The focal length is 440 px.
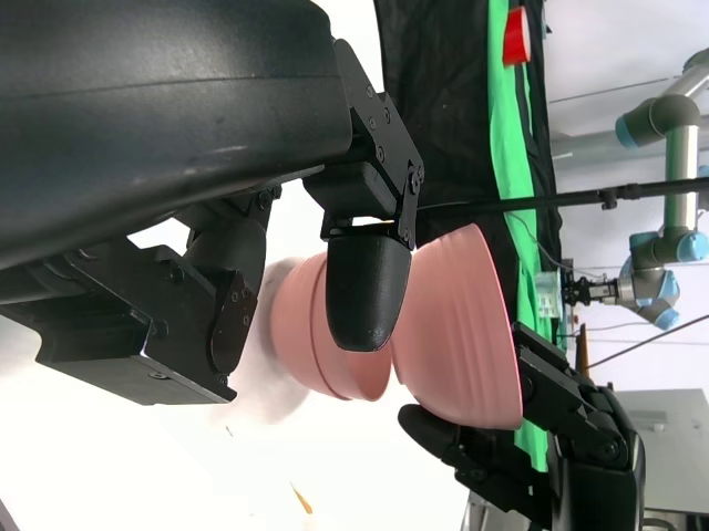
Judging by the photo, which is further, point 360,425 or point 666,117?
point 666,117

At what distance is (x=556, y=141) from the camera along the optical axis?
7.110 feet

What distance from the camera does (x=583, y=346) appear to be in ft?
4.205

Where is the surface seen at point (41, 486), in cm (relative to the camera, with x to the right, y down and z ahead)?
(-14.3, 9.9, 19.5)

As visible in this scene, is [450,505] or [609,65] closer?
[450,505]

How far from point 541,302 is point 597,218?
3.577 ft

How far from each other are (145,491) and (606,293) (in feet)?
4.433

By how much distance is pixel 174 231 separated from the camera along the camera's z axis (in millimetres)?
256

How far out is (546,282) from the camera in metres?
1.071

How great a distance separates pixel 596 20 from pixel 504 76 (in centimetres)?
169.4

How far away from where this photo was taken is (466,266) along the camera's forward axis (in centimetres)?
22.0

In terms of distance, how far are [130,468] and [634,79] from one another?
107.66 inches

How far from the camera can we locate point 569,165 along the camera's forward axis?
2.165 meters

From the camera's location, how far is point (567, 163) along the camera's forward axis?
2.156 meters

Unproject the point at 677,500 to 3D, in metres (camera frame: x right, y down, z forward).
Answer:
(0.919, 0.683, 1.261)

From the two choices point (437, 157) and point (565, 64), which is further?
point (565, 64)

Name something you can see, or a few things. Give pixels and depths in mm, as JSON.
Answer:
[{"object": "small orange scrap", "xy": [300, 499], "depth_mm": 361}, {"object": "held bowl", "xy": [465, 333], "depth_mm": 212}]

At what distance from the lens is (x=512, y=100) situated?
1.003 meters
